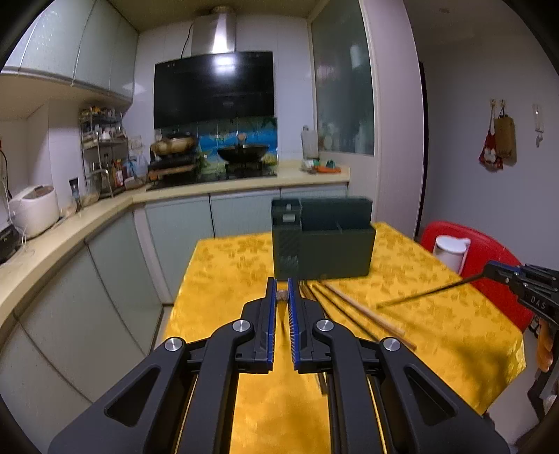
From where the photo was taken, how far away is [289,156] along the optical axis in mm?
1588

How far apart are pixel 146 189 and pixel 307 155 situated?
1.121 metres

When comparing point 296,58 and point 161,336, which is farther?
point 296,58

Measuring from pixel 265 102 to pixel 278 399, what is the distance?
1.533 m

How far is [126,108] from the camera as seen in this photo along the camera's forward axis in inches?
44.93

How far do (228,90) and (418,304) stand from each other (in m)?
1.515

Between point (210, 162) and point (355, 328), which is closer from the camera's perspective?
point (355, 328)

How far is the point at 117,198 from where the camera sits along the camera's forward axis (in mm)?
930

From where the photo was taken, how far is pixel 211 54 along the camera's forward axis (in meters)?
1.049

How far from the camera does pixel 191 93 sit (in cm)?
114.3

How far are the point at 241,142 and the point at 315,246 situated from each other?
104.4 cm

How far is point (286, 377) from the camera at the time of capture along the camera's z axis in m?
0.241

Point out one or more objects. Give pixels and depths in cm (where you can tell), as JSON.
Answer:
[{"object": "black range hood", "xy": [214, 89], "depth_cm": 116.7}, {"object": "wok", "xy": [243, 152], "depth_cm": 111.9}, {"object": "light brown chopstick", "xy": [281, 295]}, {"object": "dark green utensil holder", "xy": [325, 241], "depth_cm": 40.8}, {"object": "white rice cooker", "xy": [33, 210]}]

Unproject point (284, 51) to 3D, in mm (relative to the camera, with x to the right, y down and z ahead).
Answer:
(42, -1411, 1241)

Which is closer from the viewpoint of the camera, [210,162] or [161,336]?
[161,336]

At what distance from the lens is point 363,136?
0.934 m

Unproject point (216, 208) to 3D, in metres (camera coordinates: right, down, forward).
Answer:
(-0.320, -0.118, 1.059)

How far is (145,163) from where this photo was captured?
1.299 m
